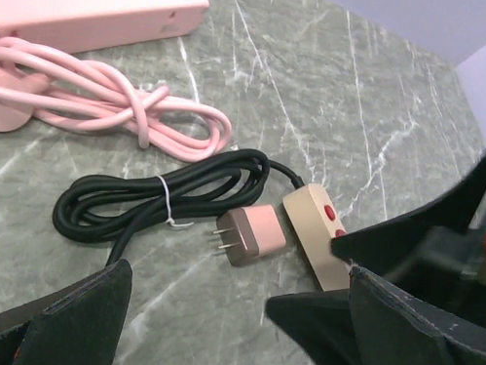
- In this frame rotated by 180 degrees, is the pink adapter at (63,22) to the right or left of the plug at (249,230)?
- Right
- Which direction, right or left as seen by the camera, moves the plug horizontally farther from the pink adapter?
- Right
